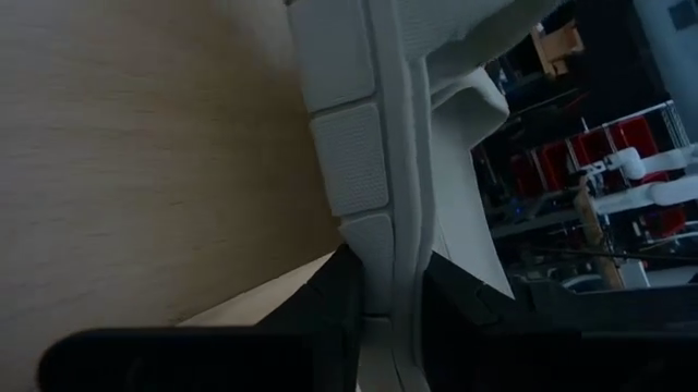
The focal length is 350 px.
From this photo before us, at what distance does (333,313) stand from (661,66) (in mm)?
4660

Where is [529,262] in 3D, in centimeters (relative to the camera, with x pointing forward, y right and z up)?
(270.7, 137.7, -49.4)

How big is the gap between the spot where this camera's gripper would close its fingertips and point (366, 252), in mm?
25

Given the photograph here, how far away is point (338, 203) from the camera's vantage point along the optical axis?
0.282 ft

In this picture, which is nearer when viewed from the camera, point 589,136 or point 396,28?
point 396,28

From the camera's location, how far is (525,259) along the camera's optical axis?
2719 millimetres

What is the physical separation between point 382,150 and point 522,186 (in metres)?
4.007

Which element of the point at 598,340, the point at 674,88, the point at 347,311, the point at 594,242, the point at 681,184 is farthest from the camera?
the point at 674,88

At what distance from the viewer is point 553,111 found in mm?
3617

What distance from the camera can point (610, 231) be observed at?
6.160ft

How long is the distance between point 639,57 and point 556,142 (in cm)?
109.3

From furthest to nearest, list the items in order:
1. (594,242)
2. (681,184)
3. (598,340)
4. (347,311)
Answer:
(594,242) > (681,184) > (347,311) > (598,340)

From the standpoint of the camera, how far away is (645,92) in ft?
11.044

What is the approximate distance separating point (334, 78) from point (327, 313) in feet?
0.168

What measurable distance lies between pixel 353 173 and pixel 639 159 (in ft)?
7.160

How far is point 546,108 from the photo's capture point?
3.645m

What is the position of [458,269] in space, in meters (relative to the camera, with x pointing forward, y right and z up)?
(0.082, 0.025, -0.016)

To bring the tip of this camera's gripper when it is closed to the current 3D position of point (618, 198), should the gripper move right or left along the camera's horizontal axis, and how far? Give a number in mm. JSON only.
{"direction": "right", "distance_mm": 1368}

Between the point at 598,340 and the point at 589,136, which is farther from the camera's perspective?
the point at 589,136

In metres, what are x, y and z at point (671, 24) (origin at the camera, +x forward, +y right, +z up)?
(3.357, 3.072, 1.677)

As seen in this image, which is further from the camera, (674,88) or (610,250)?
(674,88)

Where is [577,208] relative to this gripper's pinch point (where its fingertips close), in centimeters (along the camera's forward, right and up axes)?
(175.7, 119.8, -3.2)

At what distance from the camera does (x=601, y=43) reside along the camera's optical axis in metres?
3.536

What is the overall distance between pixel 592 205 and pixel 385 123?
2.173m

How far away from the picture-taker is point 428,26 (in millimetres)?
76

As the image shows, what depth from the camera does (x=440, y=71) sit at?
3.92 inches

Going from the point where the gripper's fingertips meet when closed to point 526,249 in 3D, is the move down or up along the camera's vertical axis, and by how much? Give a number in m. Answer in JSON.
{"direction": "down", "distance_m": 0.375}
